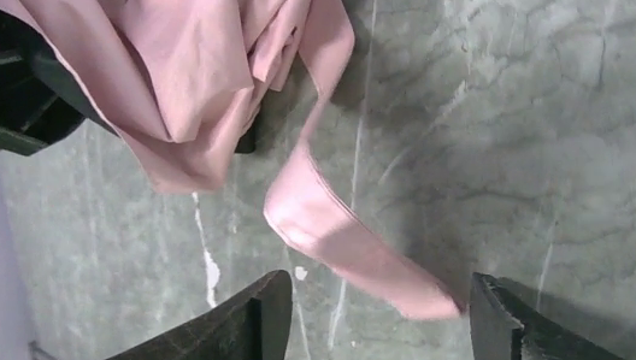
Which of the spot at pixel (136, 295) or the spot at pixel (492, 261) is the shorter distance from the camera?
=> That would be the spot at pixel (492, 261).
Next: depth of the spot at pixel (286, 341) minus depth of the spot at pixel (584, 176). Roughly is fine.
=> The spot at pixel (286, 341) sits 2 cm further back.
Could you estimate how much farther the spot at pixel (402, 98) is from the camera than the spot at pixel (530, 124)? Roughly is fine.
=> It's 3 cm deeper.
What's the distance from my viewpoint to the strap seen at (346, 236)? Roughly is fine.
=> Its depth is about 14 cm.
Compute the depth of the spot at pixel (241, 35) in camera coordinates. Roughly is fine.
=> Estimated at 16 cm.
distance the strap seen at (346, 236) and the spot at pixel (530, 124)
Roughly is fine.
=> Estimated: 6 cm.
